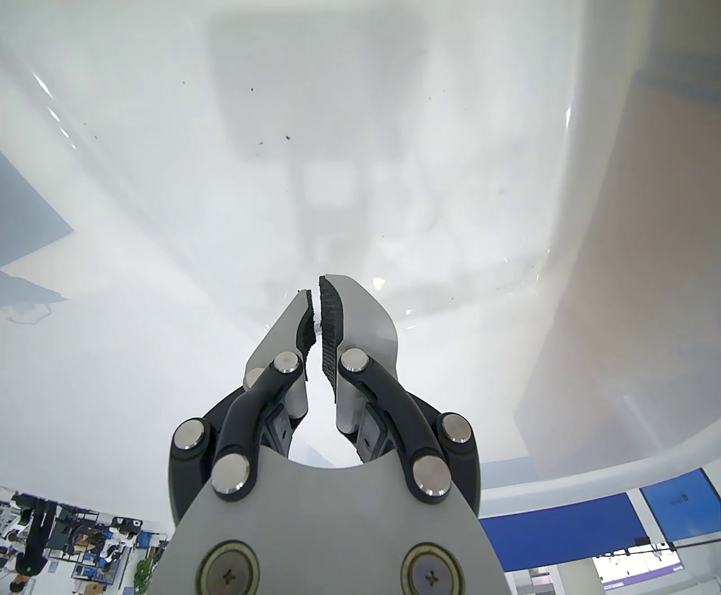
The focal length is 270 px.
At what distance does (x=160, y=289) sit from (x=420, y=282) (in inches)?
5.53

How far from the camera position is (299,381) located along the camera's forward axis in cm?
8.3

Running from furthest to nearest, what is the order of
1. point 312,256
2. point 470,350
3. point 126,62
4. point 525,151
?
1. point 470,350
2. point 312,256
3. point 525,151
4. point 126,62

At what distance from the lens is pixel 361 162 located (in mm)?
102

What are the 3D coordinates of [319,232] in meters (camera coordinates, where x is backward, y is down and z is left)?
(-0.124, -0.025, 0.013)

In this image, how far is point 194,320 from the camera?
161mm

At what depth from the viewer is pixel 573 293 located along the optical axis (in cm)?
15.4

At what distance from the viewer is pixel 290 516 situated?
53 millimetres

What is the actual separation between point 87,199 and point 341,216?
106mm

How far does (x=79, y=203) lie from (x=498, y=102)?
16.8cm

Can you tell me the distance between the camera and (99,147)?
3.73 inches

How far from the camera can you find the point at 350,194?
111 mm

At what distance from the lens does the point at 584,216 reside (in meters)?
0.120

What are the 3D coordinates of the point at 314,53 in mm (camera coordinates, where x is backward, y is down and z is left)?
(-78, -71, 10)

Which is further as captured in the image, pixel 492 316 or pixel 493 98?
pixel 492 316

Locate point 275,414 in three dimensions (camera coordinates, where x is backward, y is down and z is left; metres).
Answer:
(-0.077, 0.036, 0.021)

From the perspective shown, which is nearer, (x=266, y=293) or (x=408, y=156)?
(x=408, y=156)

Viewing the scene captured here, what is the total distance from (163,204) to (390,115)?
0.320 feet

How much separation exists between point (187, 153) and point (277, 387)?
0.296 feet

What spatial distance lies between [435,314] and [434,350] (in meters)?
0.042

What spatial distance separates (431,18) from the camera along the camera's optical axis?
73mm

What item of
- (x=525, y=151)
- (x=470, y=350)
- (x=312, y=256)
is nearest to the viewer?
(x=525, y=151)

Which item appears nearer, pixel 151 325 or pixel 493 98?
pixel 493 98
